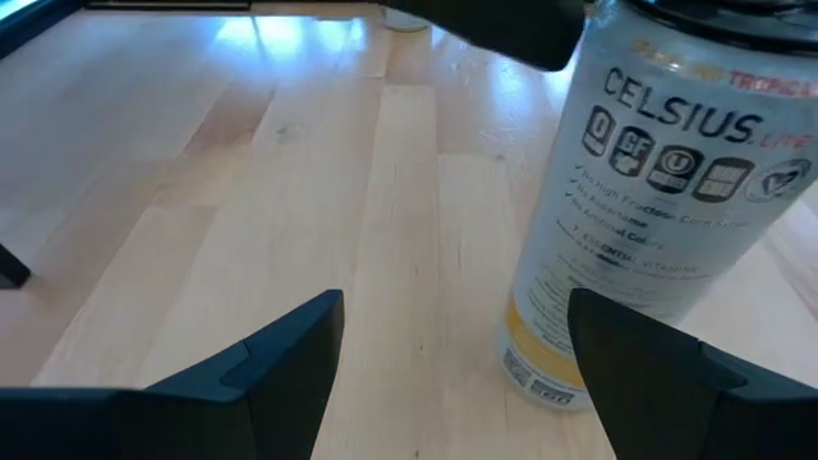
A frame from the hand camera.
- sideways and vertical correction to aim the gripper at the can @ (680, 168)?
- 4.8 cm to the right, 3.9 cm up
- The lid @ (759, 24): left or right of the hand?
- right
